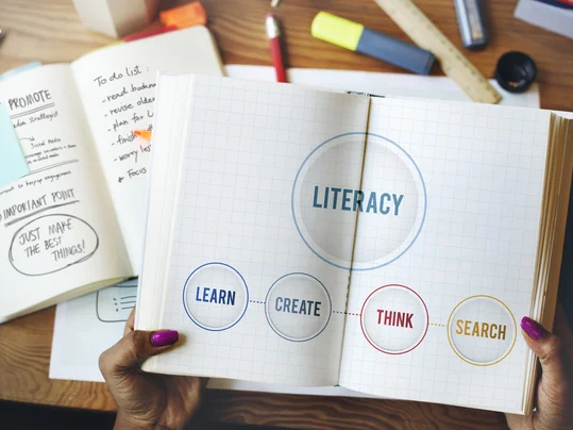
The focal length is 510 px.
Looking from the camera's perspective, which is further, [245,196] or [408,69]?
[408,69]

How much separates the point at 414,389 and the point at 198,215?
0.92 ft

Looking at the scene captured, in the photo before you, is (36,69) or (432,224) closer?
(432,224)

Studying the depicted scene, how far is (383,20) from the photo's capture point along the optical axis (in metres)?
0.70

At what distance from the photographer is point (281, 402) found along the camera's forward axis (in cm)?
67

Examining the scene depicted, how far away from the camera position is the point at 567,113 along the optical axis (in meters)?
0.54

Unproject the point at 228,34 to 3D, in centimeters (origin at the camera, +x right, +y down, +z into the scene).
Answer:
(-8, -25, 71)

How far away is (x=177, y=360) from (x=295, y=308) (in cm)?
13

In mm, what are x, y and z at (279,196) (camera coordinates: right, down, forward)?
(-7, -19, 511)

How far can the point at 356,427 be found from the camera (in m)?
0.67

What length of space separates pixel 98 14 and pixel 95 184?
222mm

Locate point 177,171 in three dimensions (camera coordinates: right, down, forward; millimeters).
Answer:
(-111, -44, 516)

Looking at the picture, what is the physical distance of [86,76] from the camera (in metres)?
0.68

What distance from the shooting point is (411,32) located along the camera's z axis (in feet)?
2.28

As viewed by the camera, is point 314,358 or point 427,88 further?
point 427,88

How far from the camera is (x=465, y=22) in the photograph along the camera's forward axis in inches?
26.8

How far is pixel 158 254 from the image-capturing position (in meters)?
0.52

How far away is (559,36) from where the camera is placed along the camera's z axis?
691mm

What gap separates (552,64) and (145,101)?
558mm

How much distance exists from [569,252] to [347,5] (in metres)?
0.45

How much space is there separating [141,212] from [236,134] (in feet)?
0.72
